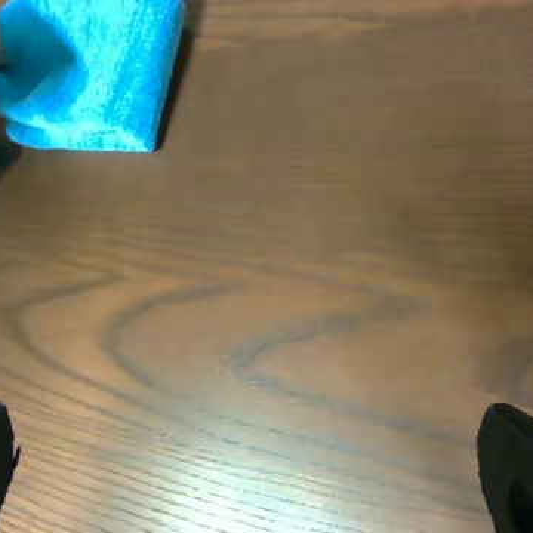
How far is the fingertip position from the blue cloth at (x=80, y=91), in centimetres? 33 cm
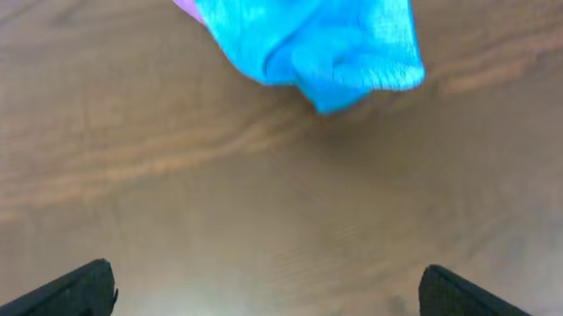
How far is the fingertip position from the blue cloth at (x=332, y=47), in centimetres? 27 cm
